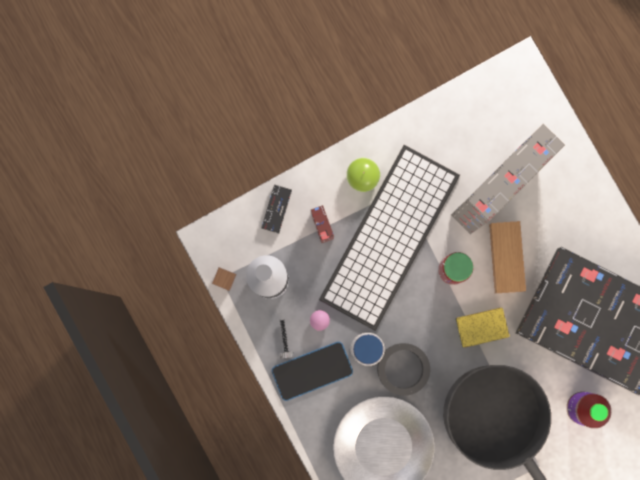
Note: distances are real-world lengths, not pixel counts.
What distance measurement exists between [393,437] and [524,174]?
0.61 m

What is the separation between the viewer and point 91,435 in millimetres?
3377

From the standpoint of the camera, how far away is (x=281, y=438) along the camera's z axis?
3.38m

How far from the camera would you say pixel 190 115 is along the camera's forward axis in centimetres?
343.7

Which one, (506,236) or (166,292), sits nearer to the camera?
(506,236)

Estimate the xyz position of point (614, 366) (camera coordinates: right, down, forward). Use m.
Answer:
(0.577, 0.248, 2.632)

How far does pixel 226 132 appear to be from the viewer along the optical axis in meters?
3.43

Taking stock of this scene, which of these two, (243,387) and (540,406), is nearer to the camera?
(540,406)

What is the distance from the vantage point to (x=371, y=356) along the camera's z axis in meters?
2.55

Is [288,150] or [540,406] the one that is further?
[288,150]

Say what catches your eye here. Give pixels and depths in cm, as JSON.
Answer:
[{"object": "jar", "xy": [455, 268], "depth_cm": 257.9}, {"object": "block", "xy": [507, 257], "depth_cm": 266.6}]

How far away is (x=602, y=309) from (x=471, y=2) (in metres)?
1.12

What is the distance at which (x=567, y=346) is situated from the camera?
2635mm

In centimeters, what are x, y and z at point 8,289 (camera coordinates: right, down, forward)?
(-79.0, 12.5, 340.4)

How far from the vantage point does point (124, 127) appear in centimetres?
343.4

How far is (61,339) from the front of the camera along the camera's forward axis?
3.39 m

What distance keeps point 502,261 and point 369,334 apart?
32.2cm

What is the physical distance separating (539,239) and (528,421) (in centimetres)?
36.5
